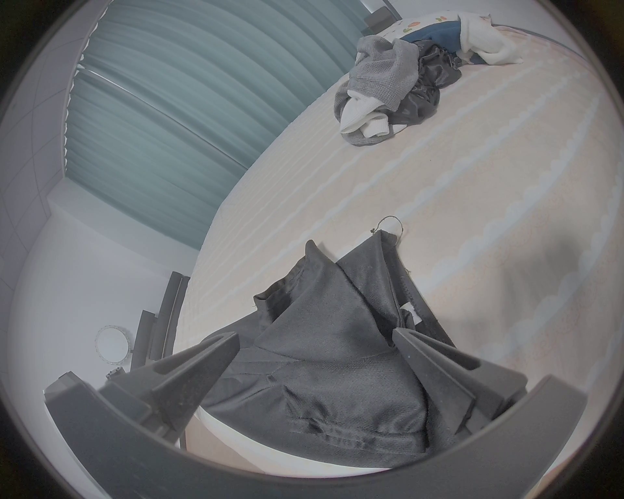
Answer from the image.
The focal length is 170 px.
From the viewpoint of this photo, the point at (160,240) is 185 cm away.
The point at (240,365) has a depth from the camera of 24 cm.
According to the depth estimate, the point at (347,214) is 23 cm from the camera.
